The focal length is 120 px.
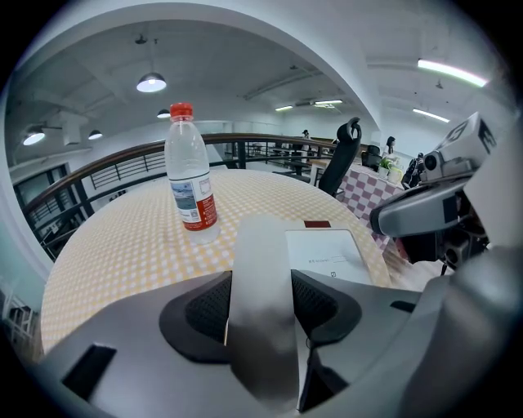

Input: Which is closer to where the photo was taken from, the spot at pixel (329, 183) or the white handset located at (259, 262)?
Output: The white handset located at (259, 262).
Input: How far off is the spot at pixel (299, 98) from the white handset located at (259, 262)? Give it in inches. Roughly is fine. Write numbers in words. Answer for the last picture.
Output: Two hundred sixty-two inches.
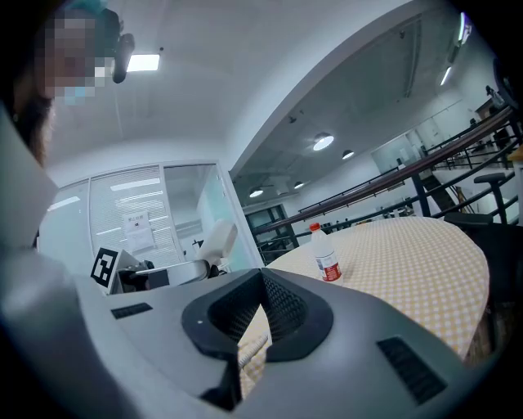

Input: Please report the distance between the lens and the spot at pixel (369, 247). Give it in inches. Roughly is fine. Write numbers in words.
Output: Seventeen inches.
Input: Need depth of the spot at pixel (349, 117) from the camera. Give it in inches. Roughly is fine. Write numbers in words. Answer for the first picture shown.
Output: One hundred fifty-one inches.
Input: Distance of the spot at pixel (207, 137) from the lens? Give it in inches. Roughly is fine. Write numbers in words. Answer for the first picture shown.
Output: Thirty-one inches.
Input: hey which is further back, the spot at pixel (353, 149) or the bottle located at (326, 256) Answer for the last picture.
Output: The spot at pixel (353, 149).
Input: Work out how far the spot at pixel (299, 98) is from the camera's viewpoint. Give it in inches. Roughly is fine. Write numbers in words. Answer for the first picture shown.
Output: One hundred sixty-five inches.
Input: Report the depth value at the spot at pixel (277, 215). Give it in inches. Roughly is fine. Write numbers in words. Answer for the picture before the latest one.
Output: Twelve inches.
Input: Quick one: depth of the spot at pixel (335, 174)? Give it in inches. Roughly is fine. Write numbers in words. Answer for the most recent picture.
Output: Two hundred eleven inches.
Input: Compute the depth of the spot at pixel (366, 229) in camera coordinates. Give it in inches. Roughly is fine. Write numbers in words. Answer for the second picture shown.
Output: Twenty-five inches.
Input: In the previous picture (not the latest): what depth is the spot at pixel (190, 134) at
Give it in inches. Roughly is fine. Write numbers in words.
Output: Five inches.
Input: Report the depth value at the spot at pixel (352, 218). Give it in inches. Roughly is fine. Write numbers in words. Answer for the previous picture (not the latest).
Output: Twelve inches.
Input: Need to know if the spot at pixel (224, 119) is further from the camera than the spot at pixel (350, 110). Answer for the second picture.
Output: Nope.
